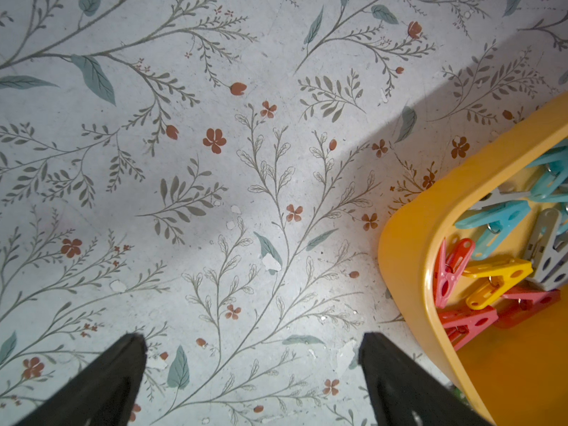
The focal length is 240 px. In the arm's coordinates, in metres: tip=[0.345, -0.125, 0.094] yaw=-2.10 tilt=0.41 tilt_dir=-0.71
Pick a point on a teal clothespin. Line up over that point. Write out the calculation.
Teal clothespin: at (504, 216)
Where the gripper would land: (254, 272)
Offset right in the image ≈ 0.192 m
Offset up in the image ≈ 0.040 m
Image right, in the arm's axes = (cos(yaw), sin(yaw)) = (cos(-2.10), sin(-2.10)) = (-0.505, -0.863)
Image up, in the arm's axes = (-sin(yaw), cos(yaw)) = (0.863, -0.505)
Move = offset right × image right + offset up × image up = 0.192 × (-0.505, -0.863) + 0.040 × (0.863, -0.505) = (-0.062, -0.186) m
Goal = tip + move = (0.345, -0.125) + (-0.062, -0.186) = (0.283, -0.311) m
Length of the move = √((-0.062)² + (-0.186)²) = 0.196 m
Lined up before the move (within 0.02 m)? 0.196 ≥ 0.02, so no
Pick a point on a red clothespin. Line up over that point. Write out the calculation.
Red clothespin: at (449, 267)
Where the gripper would land: (254, 272)
Offset right in the image ≈ 0.154 m
Offset up in the image ≈ 0.002 m
Image right, in the arm's axes = (cos(yaw), sin(yaw)) = (cos(-2.10), sin(-2.10)) = (-0.505, -0.863)
Image up, in the arm's axes = (-sin(yaw), cos(yaw)) = (0.863, -0.505)
Move = offset right × image right + offset up × image up = 0.154 × (-0.505, -0.863) + 0.002 × (0.863, -0.505) = (-0.076, -0.134) m
Goal = tip + move = (0.345, -0.125) + (-0.076, -0.134) = (0.269, -0.259) m
Length of the move = √((-0.076)² + (-0.134)²) = 0.154 m
Lined up before the move (within 0.02 m)? 0.154 ≥ 0.02, so no
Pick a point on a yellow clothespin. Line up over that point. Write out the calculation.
Yellow clothespin: at (506, 271)
Where the gripper would land: (254, 272)
Offset right in the image ≈ 0.194 m
Offset up in the image ≈ 0.000 m
Image right, in the arm's axes = (cos(yaw), sin(yaw)) = (cos(-2.10), sin(-2.10)) = (-0.505, -0.863)
Image up, in the arm's axes = (-sin(yaw), cos(yaw)) = (0.863, -0.505)
Move = offset right × image right + offset up × image up = 0.194 × (-0.505, -0.863) + 0.000 × (0.863, -0.505) = (-0.098, -0.167) m
Goal = tip + move = (0.345, -0.125) + (-0.098, -0.167) = (0.247, -0.292) m
Length of the move = √((-0.098)² + (-0.167)²) = 0.194 m
Lined up before the move (within 0.02 m)? 0.194 ≥ 0.02, so no
